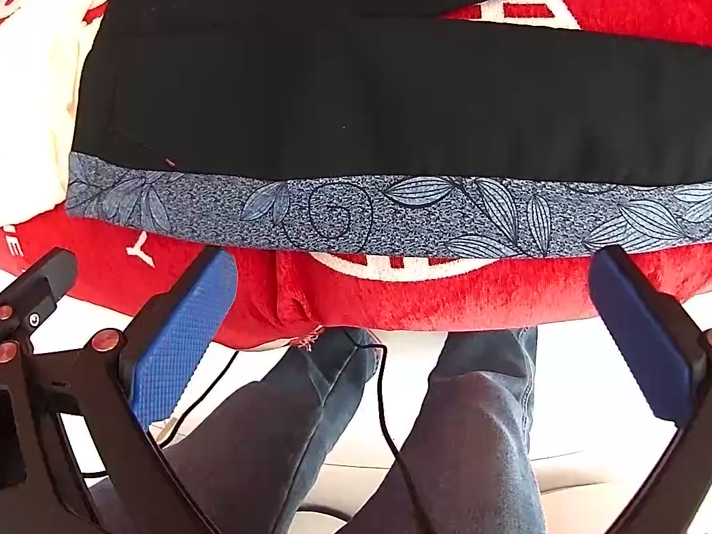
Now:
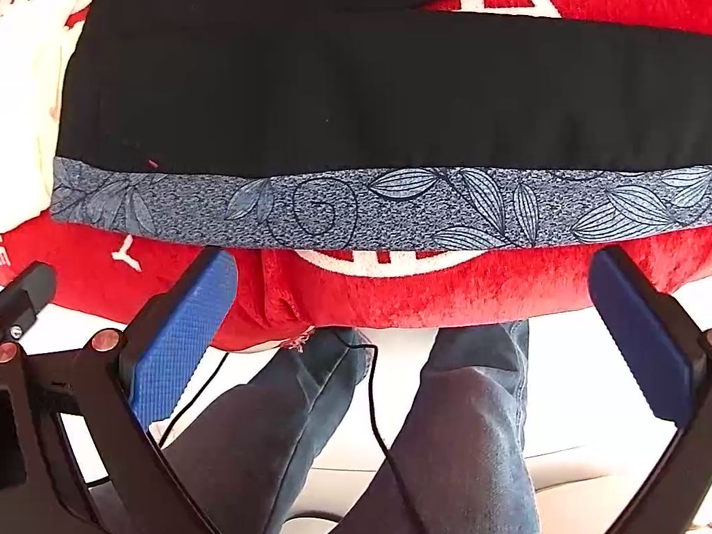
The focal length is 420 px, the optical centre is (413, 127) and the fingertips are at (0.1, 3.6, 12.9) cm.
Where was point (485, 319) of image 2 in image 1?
[494, 325]
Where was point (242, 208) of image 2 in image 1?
[258, 210]
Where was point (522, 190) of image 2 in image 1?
[536, 201]
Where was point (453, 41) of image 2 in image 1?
[471, 50]
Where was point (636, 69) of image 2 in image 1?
[654, 83]
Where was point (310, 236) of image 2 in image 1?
[325, 239]
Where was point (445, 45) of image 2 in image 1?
[462, 54]
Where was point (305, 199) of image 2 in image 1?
[321, 203]
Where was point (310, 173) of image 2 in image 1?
[326, 178]
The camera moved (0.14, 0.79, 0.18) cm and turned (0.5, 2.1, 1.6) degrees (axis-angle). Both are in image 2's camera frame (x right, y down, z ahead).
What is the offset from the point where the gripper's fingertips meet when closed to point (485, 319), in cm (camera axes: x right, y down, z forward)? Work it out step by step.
In image 1: (494, 325)
Lens distortion: too large to triangulate
Depth by eye ≈ 33.5 cm
Right of the camera ≈ 6.3 cm
Down from the camera ≈ 16.8 cm
From the fingertips = (right, down, depth) - fingertips = (6.3, 16.8, 33.5) - (0.1, 3.6, 12.9) = (6.2, 13.2, 20.6) cm
If I closed now, would that point be between the fingertips? no
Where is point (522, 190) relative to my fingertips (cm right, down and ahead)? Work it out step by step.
In image 1: (536, 201)
Lens distortion: small
Without the rotation = (536, 201) rotated by (-0.5, -2.1, -1.6) degrees = (522, 201)
Parallax in y = 201 - 190 = 11 px
Pixels from centre = 201 - 127 = 74 px
Depth = (focal length × move down - pixels from centre × move ahead) / parallax = (420 × 0.79 - 74 × 0.18) / 11 = (331.8 - 13.32) / 11 = 318.48 / 11 = 29.0 cm
Right of the camera ≈ 7.8 cm
Down from the camera ≈ 4.5 cm
From the fingertips = (right, down, depth) - fingertips = (7.8, 4.5, 29.0) - (0.1, 3.6, 12.9) = (7.7, 0.9, 16.1) cm
If I closed now, would that point be between the fingertips? no
